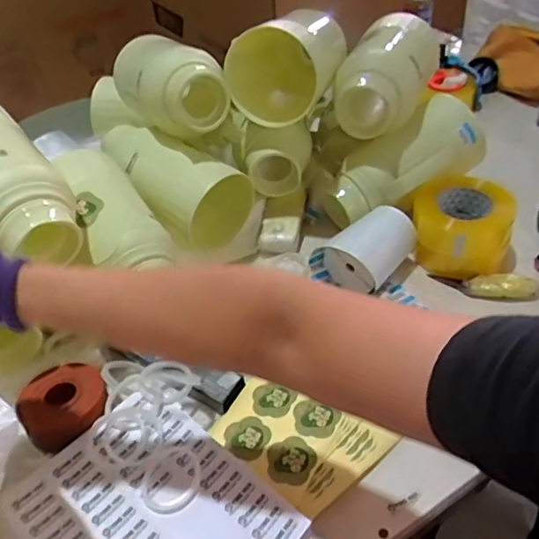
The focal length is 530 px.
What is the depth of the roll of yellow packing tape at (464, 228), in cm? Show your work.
Edge pixels: (411, 213), (516, 213)
Physical size ≈ 15.8 cm
Size in pixels = 516 − 411 = 105 px
Depth = focal length × physical size / size in pixels = 530 × 15.8 / 105 = 79.8 cm
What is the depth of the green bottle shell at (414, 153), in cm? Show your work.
Edge pixels: (328, 216), (475, 114)
Physical size ≈ 27.9 cm
Size in pixels = √((475 − 328)² + (216 − 114)²) = 179 px
Depth = focal length × physical size / size in pixels = 530 × 27.9 / 179 = 82.6 cm
